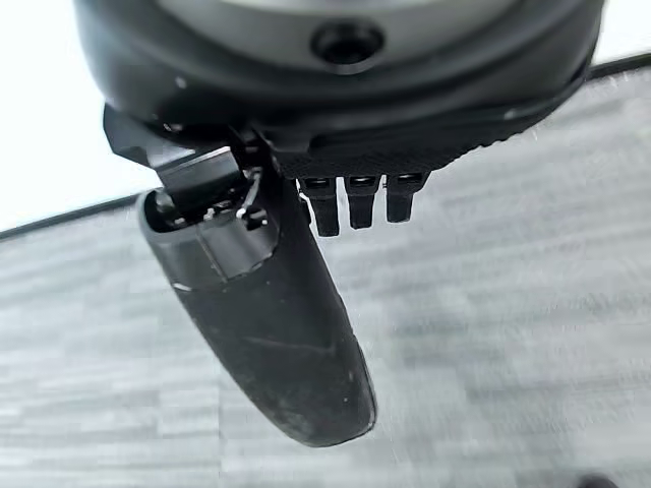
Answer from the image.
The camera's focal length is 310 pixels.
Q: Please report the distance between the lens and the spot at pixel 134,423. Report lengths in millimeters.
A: 696 mm.
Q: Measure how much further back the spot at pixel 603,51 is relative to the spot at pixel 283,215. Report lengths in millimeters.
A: 595 mm.
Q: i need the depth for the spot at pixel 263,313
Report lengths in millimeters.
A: 65 mm.
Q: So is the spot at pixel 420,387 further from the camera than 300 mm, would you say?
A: Yep.
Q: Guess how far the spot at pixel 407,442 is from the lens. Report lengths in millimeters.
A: 553 mm.
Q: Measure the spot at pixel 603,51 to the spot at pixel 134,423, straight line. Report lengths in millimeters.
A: 1326 mm.
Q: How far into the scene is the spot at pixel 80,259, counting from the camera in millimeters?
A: 847 mm.
